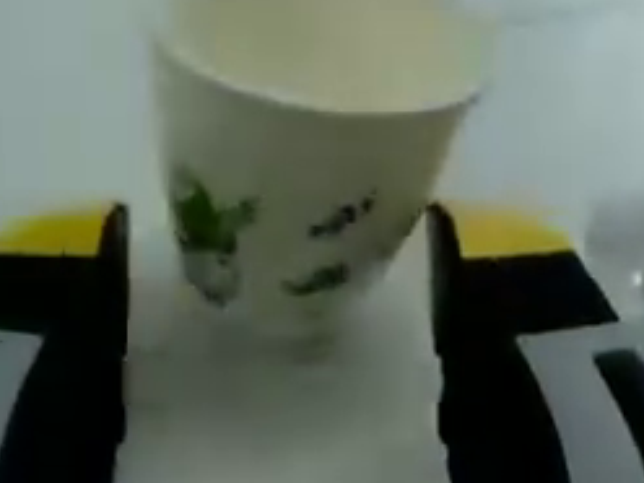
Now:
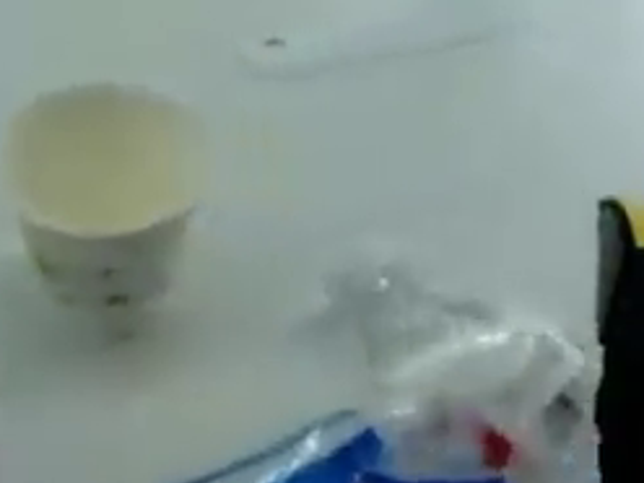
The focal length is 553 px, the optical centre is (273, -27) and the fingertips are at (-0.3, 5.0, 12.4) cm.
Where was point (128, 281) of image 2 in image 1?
[360, 236]
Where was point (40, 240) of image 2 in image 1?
[225, 145]
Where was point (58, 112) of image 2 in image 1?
out of view
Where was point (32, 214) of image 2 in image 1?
[224, 80]
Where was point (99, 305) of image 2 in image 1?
[281, 294]
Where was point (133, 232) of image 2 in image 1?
[412, 114]
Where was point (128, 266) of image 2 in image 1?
[393, 192]
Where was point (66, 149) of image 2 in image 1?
[259, 15]
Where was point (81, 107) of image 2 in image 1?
out of view
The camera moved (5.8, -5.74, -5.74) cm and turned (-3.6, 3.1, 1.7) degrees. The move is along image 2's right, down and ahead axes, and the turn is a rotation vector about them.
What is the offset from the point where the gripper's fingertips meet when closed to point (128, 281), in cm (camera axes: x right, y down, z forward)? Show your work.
Same point in image 1: (360, 236)
Lens distortion: too large to triangulate
Depth ≈ 15.2 cm
Right of the camera ≈ -4.6 cm
Down from the camera ≈ 9.9 cm
From the fingertips = (right, down, depth) - fingertips = (-4.6, 9.9, 15.2) - (-0.3, 5.0, 12.4) = (-4.3, 4.9, 2.8) cm
Between the fingers? no
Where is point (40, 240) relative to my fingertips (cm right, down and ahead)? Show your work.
Same point in image 1: (225, 145)
Lens distortion: too large to triangulate
Depth ≈ 13.9 cm
Right of the camera ≈ -6.9 cm
Down from the camera ≈ 7.9 cm
From the fingertips = (right, down, depth) - fingertips = (-6.9, 7.9, 13.9) - (-0.3, 5.0, 12.4) = (-6.6, 2.9, 1.5) cm
Between the fingers? no
